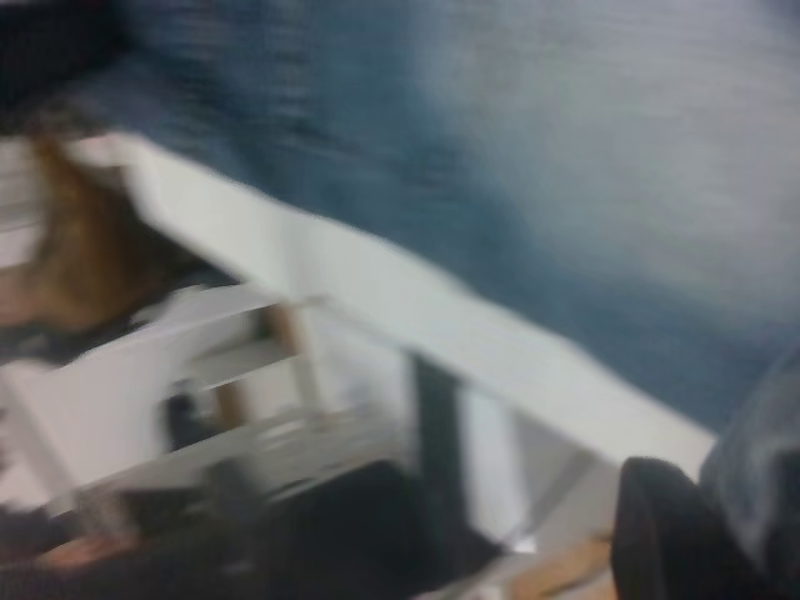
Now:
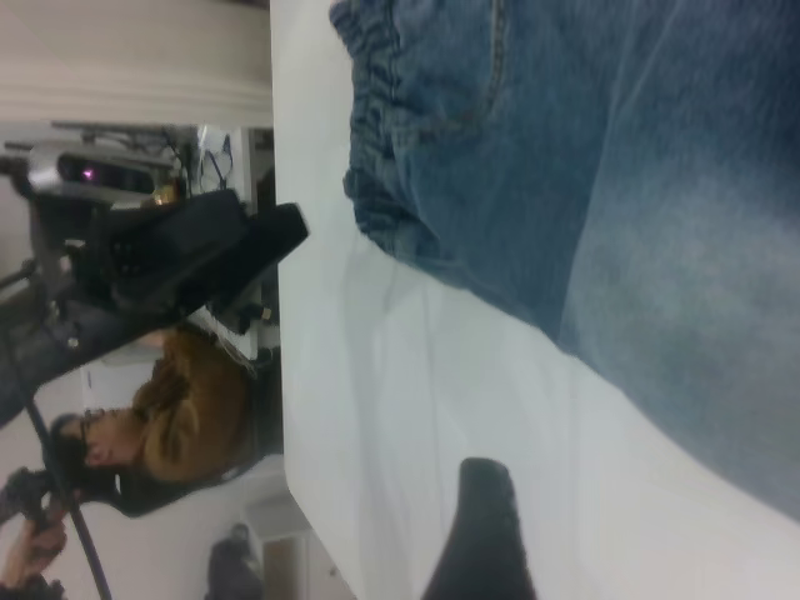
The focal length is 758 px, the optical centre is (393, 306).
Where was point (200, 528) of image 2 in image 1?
[135, 389]
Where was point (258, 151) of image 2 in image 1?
out of view
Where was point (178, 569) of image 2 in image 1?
[121, 431]
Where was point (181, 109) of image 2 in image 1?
out of view
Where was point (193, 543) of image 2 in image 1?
[131, 404]
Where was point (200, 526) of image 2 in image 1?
[135, 387]
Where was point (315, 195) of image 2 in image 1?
out of view
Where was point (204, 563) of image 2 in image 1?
[147, 422]
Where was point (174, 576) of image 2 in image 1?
[119, 439]
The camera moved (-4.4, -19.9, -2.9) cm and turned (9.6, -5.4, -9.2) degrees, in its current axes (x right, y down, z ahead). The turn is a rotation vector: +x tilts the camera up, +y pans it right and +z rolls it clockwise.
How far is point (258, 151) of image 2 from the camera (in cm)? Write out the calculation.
Match in image 1: out of view, so can't triangulate
Estimated depth ~ 161.9 cm
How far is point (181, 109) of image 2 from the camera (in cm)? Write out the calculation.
Match in image 1: out of view, so can't triangulate
Estimated depth ~ 90.6 cm
